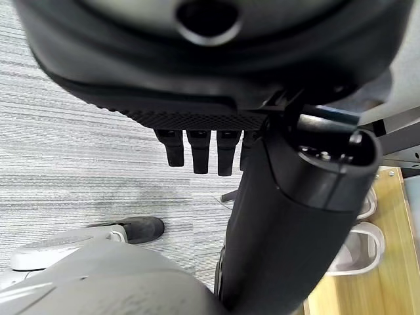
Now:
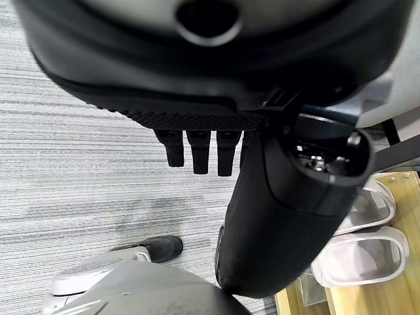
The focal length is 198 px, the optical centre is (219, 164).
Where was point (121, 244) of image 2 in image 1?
[98, 221]
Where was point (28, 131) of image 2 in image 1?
[5, 93]
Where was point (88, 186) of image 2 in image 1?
[67, 158]
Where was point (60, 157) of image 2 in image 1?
[38, 124]
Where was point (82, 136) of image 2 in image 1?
[64, 104]
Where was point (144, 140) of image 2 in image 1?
hidden
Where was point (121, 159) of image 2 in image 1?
[105, 134]
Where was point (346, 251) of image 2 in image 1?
hidden
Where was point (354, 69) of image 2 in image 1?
on the gripper
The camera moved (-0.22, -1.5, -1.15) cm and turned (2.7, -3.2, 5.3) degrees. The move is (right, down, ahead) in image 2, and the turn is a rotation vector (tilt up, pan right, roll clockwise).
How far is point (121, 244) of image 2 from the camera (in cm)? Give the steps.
Same point in image 1: (98, 221)
Lens distortion: small
Corrected for the turn = (98, 221) rotated by (-2.7, 3.2, -5.3) degrees = (117, 240)
Parallax in x = 117 − 121 = -4 px, too small to triangulate
Estimated depth ≈ 50.9 cm
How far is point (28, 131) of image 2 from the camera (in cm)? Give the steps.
Same point in image 1: (5, 93)
Lens distortion: small
Corrected for the turn = (5, 93) rotated by (-2.7, 3.2, -5.3) degrees = (25, 125)
Parallax in y = 125 − 131 = -6 px, too small to triangulate
Estimated depth ≈ 50.7 cm
